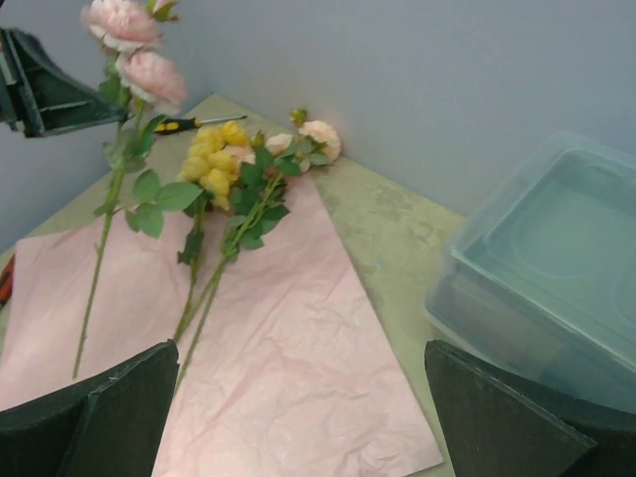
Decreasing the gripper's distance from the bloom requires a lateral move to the left.
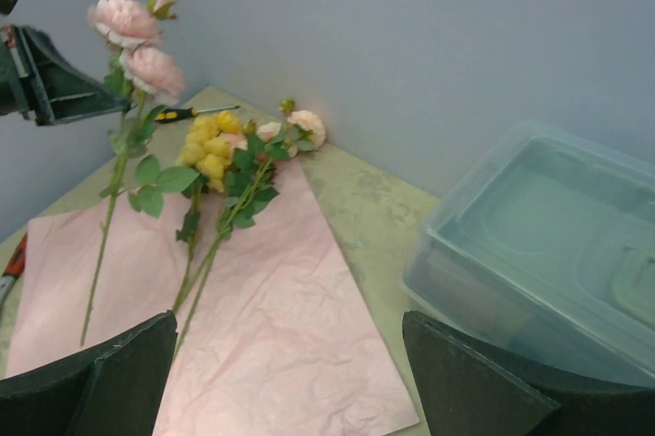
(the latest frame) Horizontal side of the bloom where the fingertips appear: right
